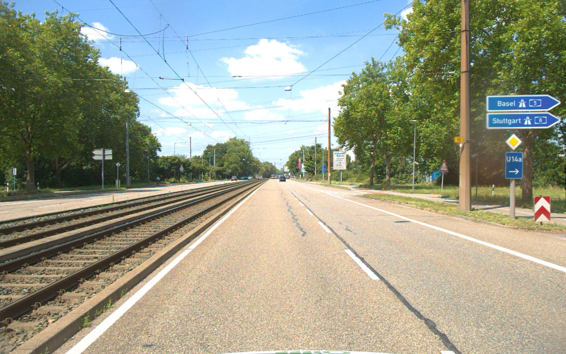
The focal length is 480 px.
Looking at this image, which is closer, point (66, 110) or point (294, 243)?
point (294, 243)

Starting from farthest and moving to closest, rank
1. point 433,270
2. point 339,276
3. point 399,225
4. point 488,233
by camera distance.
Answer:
point 399,225
point 488,233
point 433,270
point 339,276

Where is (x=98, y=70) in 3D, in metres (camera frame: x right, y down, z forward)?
(-19.50, -10.14, 49.04)

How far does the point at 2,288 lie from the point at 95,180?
7523 centimetres

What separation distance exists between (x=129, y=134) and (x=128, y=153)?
119 inches

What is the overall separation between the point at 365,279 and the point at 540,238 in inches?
292

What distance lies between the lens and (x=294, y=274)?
24.5 feet

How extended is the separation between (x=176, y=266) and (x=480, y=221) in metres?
12.4

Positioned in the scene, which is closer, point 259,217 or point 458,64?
point 259,217

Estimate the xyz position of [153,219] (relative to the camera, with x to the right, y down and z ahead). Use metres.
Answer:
(-4.98, 1.58, 17.69)

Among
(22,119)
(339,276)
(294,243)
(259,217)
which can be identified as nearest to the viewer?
(339,276)

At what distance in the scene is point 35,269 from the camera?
27.2 feet

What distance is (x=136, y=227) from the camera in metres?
15.0

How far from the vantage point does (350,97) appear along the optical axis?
172ft

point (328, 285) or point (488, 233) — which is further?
point (488, 233)

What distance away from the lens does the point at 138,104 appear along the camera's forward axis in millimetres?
77996

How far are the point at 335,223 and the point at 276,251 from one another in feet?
21.4

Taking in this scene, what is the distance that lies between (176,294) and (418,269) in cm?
414

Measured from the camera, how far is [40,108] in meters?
48.6

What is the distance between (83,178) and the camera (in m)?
73.8

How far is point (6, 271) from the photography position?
7.93 metres

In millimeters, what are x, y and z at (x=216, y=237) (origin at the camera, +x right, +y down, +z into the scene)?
(-1737, 1485, 11664)

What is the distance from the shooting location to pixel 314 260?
873 centimetres
